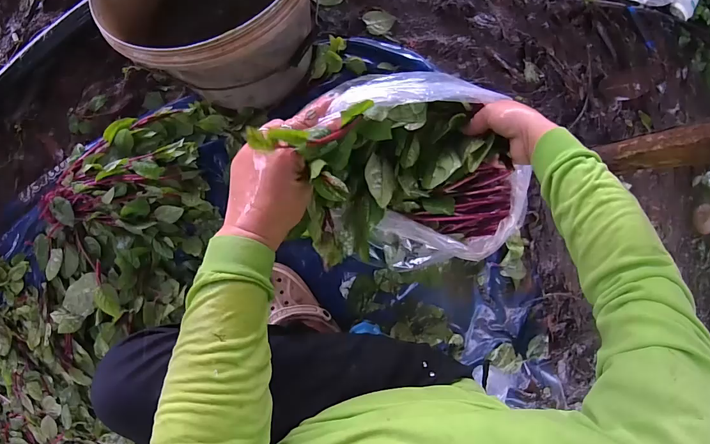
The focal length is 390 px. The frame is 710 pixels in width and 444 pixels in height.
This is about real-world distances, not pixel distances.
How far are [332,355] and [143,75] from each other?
713 millimetres

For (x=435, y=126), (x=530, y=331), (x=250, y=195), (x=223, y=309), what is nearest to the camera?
(x=223, y=309)

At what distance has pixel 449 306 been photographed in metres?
0.78

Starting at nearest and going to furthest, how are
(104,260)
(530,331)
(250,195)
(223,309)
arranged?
(223,309)
(250,195)
(104,260)
(530,331)

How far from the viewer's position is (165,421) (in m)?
0.25

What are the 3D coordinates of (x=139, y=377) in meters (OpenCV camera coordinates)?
(-0.209, 0.150, 0.319)

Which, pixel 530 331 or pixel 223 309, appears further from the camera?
pixel 530 331

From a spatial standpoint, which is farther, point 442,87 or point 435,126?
point 435,126

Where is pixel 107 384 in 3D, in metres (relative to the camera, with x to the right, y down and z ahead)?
(-0.244, 0.159, 0.310)

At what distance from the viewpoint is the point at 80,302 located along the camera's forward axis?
659 mm

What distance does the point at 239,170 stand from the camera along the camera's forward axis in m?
0.36

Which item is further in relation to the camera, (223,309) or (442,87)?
(442,87)

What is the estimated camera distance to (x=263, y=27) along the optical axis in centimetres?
41.5

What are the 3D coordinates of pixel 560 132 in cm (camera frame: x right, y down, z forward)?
(23.6, -10.6, 39.6)

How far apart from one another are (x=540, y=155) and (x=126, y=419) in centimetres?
53.1

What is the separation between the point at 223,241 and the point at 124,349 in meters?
0.17

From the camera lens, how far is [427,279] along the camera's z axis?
77.7 centimetres

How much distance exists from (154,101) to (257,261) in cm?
62.8

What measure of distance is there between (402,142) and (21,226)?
0.89 meters

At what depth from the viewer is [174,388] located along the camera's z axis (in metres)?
0.27

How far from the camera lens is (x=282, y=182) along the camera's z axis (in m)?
0.33

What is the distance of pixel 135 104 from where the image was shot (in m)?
0.74

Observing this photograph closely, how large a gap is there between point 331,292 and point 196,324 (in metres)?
0.47
